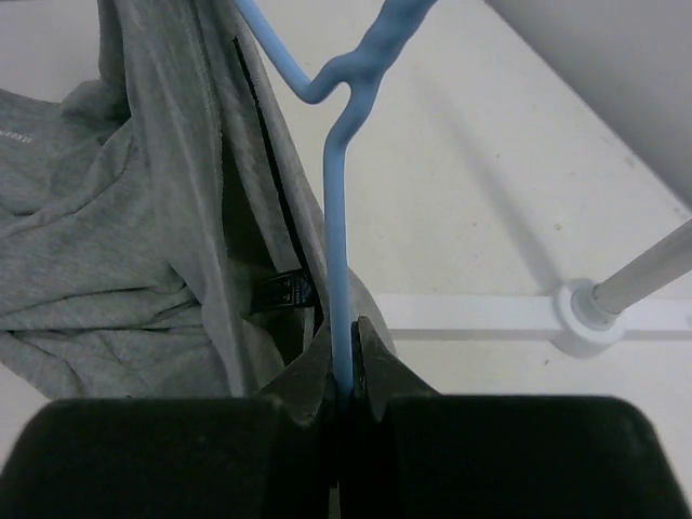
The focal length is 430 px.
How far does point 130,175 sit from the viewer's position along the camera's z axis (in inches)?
11.97

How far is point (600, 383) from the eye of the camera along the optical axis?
31.0cm

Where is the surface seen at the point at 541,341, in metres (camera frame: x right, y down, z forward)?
(0.151, 0.061, 0.323)

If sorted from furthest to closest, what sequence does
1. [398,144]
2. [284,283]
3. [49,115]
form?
[398,144] > [49,115] > [284,283]

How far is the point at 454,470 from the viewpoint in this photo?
0.030 metres

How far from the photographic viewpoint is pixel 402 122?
1.454 ft

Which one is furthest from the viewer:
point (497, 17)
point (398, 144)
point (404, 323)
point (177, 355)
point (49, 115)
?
point (497, 17)

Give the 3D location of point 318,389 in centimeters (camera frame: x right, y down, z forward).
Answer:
(-0.6, 2.6, 8.4)

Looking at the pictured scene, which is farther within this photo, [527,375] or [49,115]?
[49,115]

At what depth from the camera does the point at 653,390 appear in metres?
0.312

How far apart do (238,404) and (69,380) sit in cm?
27.4

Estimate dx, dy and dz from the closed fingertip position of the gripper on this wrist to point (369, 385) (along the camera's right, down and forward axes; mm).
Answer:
(7, 2, -63)

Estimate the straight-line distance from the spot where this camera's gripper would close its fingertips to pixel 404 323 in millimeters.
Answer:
158

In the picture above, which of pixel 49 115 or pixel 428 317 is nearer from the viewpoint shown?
pixel 428 317

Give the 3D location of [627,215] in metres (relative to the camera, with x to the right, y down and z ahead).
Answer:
(0.279, -0.046, 0.410)

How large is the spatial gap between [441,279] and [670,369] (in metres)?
0.191

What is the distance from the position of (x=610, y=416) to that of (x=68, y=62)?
21.28 inches

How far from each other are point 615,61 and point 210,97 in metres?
0.544

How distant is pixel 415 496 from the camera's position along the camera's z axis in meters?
0.031

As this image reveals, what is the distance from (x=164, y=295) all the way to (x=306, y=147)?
20.0 cm

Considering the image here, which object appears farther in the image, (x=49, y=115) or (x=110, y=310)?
(x=49, y=115)

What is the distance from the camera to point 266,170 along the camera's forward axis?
16.6 cm

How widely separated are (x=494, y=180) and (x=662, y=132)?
0.768 ft

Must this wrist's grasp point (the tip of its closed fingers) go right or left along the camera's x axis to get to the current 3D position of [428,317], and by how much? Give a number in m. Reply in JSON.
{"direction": "right", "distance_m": 0.061}

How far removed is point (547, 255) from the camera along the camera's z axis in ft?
1.215

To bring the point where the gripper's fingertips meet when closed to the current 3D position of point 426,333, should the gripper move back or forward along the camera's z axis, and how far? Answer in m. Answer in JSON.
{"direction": "forward", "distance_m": 0.156}

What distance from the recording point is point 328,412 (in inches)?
3.05
